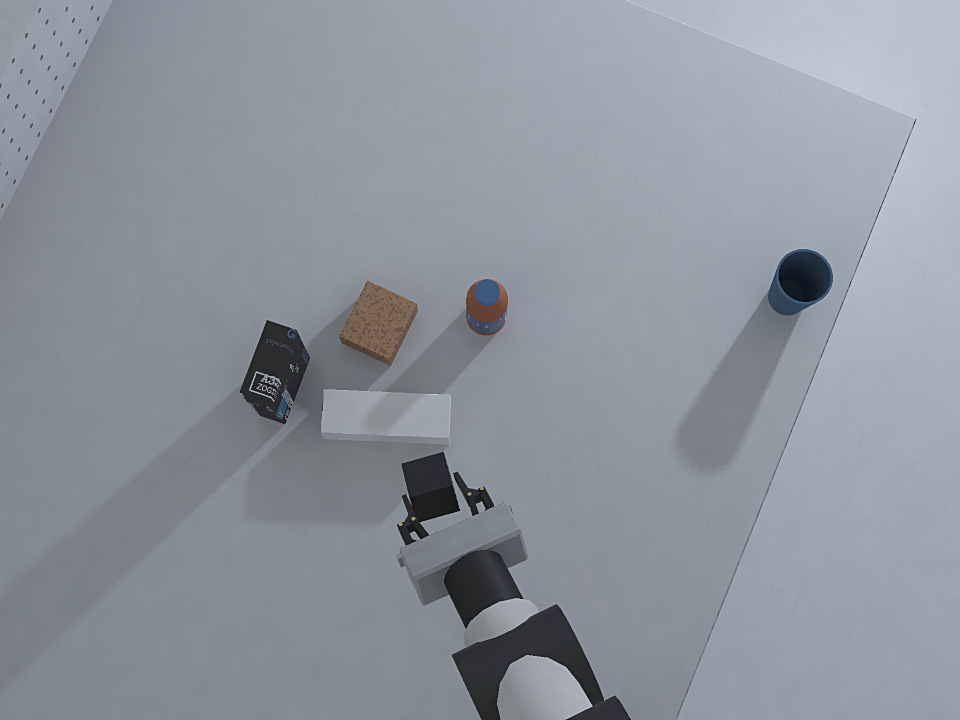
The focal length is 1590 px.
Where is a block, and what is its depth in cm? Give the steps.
Position in the image: (386, 416)
Endpoints: (322, 414), (449, 419)
Size in the image = sqrt((449 - 322)^2 + (419 - 414)^2) = 127 px
Real size ≈ 15.5 cm
Distance = focal length * real size / size in the image = 1590 * 15.5 / 127 = 194.1 cm
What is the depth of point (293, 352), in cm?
187.2
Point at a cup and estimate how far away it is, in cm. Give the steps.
Position in the image: (799, 281)
Endpoints: (768, 296), (828, 263)
Size in the image = sqrt((828 - 768)^2 + (296 - 263)^2) = 68 px
Real size ≈ 8.2 cm
Distance = focal length * real size / size in the image = 1590 * 8.2 / 68 = 191.7 cm
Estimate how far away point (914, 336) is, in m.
2.908
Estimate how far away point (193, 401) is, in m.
1.993
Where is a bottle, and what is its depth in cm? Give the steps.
Position in the image: (486, 307)
Endpoints: (466, 307), (506, 307)
Size in the image = 506 - 466 = 40 px
Real size ≈ 4.8 cm
Distance = focal length * real size / size in the image = 1590 * 4.8 / 40 = 190.8 cm
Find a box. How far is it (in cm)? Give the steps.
Position in the image: (378, 323)
Endpoints: (364, 353), (393, 292)
Size in the image = sqrt((393 - 364)^2 + (353 - 292)^2) = 68 px
Real size ≈ 8.4 cm
Distance = focal length * real size / size in the image = 1590 * 8.4 / 68 = 196.4 cm
